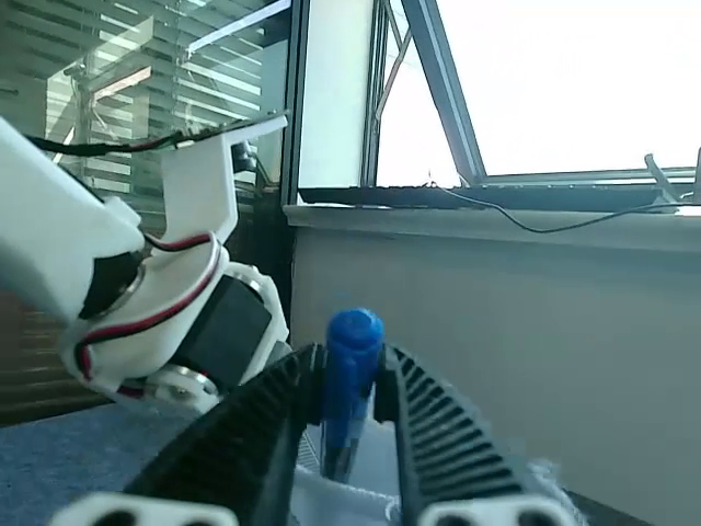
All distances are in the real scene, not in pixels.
Q: How far do you reckon the point at (x=154, y=338) is from the point at (x=200, y=469)?
A: 60 millimetres
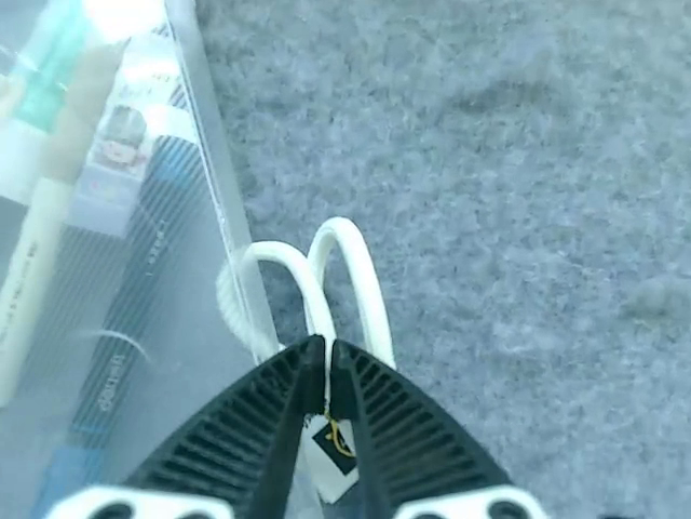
Q: How far do you reckon the point at (x=541, y=308) is from the point at (x=283, y=271)?
A: 74 millimetres
